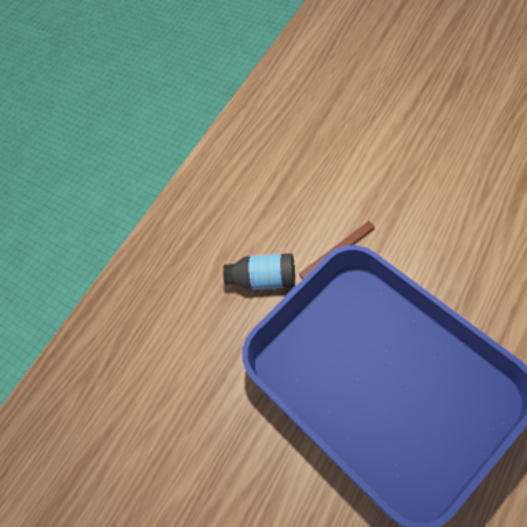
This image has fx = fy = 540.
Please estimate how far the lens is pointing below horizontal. 62°
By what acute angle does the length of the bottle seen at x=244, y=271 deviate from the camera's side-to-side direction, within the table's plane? 0°
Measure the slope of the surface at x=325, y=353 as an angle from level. 0°
